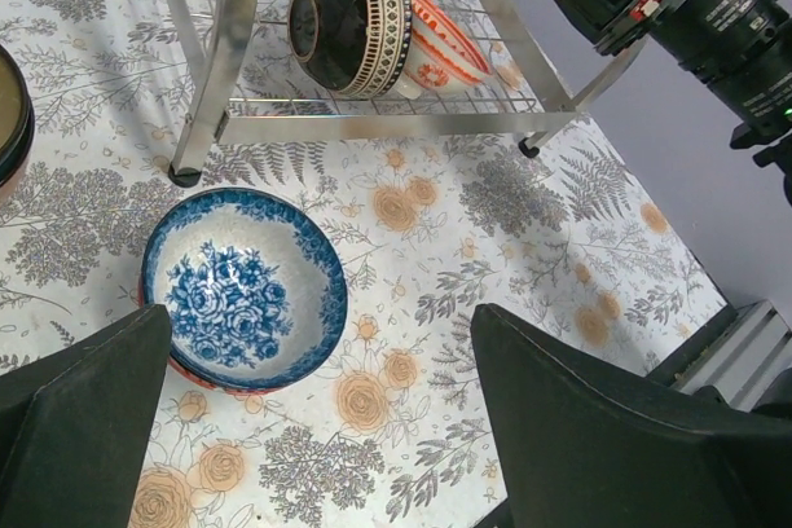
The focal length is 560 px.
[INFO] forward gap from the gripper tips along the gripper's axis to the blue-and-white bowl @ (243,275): 5 inches
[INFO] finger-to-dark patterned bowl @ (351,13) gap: 12 inches
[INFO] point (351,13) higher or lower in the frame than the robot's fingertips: higher
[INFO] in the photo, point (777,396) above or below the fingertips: below
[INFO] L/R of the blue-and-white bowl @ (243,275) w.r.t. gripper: left
